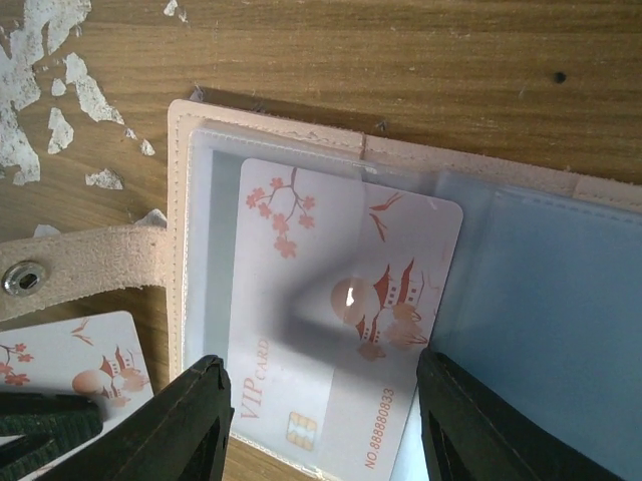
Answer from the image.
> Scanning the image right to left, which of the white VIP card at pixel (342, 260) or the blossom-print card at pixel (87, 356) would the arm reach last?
the blossom-print card
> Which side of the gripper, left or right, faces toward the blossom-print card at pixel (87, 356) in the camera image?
left
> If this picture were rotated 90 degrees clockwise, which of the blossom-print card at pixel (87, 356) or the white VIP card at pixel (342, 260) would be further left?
the blossom-print card
